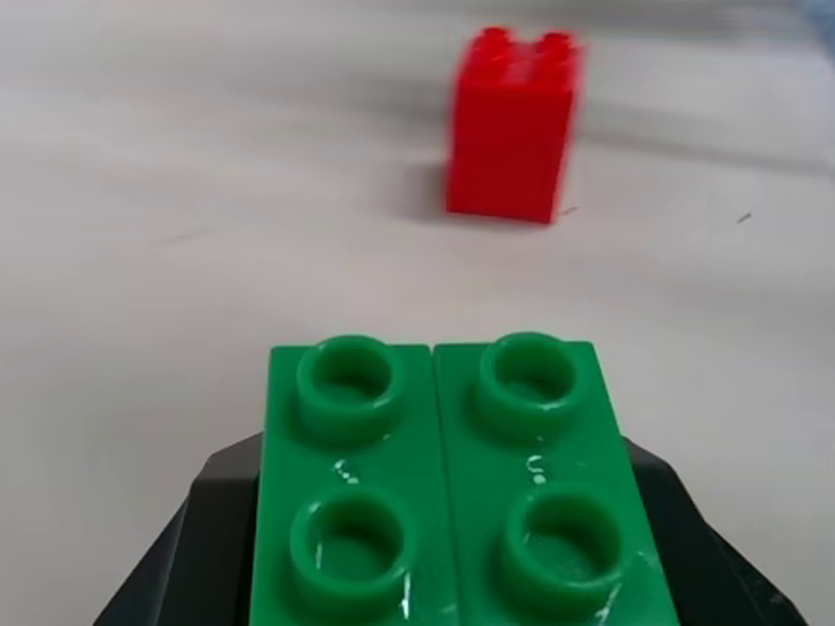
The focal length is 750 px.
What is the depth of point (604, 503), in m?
0.062
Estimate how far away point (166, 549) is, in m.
0.074
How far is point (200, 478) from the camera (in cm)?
8.1
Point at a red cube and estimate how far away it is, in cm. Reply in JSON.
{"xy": [515, 97], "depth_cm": 17.9}
